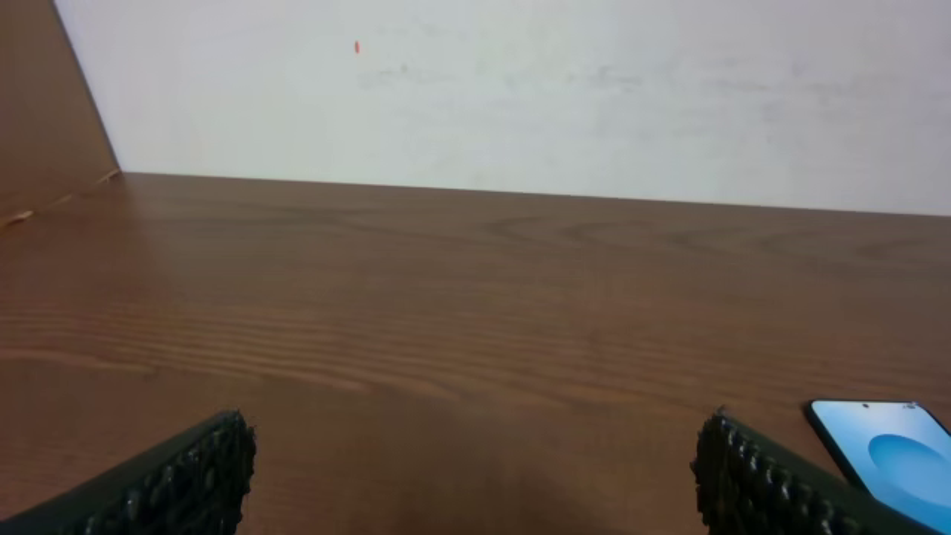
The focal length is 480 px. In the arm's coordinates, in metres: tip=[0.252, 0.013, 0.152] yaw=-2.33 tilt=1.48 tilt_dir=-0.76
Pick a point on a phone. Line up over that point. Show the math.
Phone: at (886, 440)
Where the gripper would land: below the image
Gap right in the image ≈ 0.251 m
Gap up in the image ≈ 0.131 m
Image right, in the arm's axes = (cos(yaw), sin(yaw)) = (cos(-2.33), sin(-2.33)) = (-0.688, -0.725)
Image up, in the arm's axes = (-sin(yaw), cos(yaw)) = (0.725, -0.688)
Move = gap right × image right + gap up × image up = 0.251 × (-0.688, -0.725) + 0.131 × (0.725, -0.688) = (-0.078, -0.272) m
Target = tip + move = (0.252, 0.013) + (-0.078, -0.272) = (0.174, -0.259) m
Distance to move = √((-0.078)² + (-0.272)²) = 0.283 m
Already lined up (within 0.02 m)? 0.283 ≥ 0.02, so no
